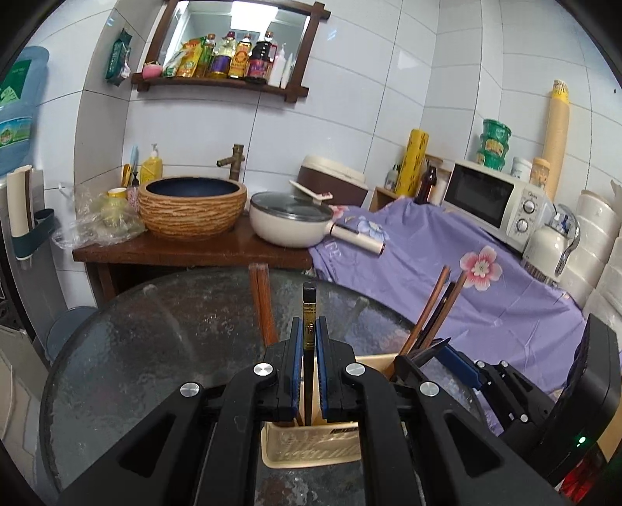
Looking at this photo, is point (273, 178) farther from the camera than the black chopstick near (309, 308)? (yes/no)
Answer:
Yes
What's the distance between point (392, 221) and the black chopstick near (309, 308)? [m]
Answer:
0.960 m
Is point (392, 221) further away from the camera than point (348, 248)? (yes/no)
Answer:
Yes
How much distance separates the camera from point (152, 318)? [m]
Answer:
0.376 m
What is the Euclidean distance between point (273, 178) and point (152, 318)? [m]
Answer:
0.839 m
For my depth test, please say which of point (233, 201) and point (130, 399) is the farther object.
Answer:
Point (233, 201)
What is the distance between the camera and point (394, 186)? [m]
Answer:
1.168 m
